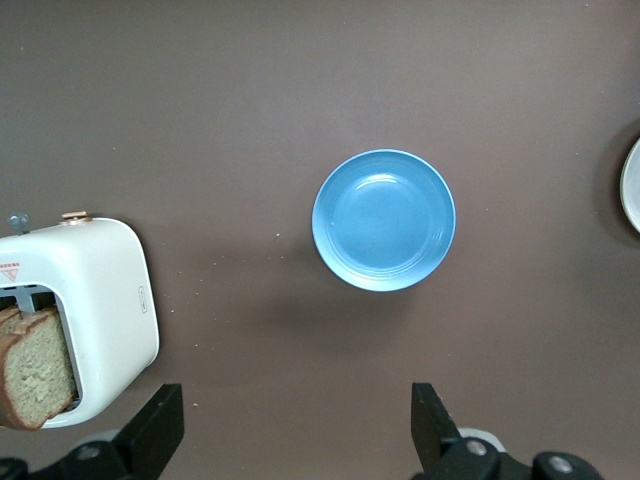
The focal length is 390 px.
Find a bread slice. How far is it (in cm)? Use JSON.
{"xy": [36, 372], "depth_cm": 38.9}
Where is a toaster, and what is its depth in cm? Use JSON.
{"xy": [83, 264], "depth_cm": 42.4}
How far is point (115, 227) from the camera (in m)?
0.520
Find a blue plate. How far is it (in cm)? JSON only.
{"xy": [383, 220], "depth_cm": 55.5}
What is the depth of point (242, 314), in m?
0.585
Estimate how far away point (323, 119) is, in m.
0.536
